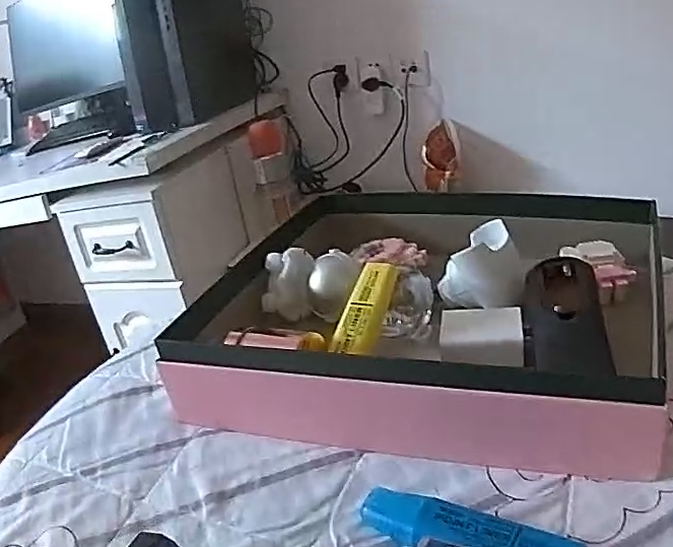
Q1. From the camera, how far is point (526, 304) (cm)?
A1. 37.2cm.

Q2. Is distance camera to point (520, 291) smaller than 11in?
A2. No.

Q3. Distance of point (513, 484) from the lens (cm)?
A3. 27.7cm.

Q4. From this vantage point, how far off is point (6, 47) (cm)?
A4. 186.5cm.

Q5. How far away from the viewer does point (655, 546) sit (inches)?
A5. 8.7in.

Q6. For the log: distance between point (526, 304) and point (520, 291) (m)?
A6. 0.020m.

